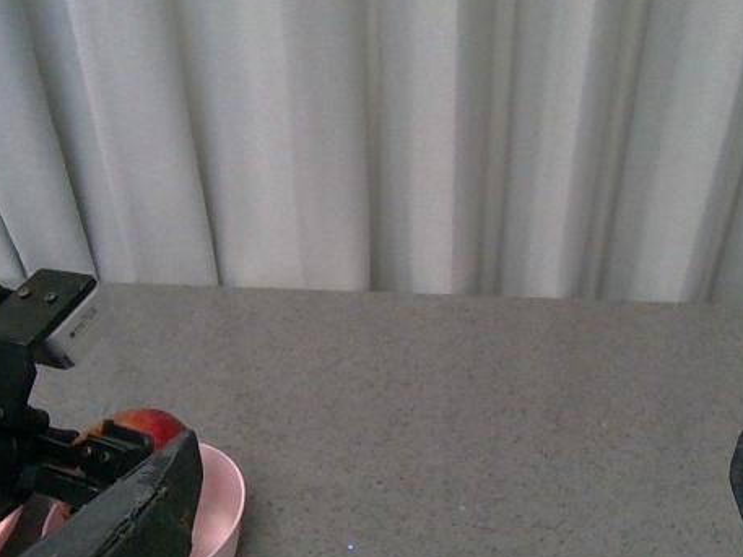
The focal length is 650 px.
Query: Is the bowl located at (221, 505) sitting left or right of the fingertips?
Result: left
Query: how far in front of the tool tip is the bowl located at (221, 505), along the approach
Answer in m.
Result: 0.229
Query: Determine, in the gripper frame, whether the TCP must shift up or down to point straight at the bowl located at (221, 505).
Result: down
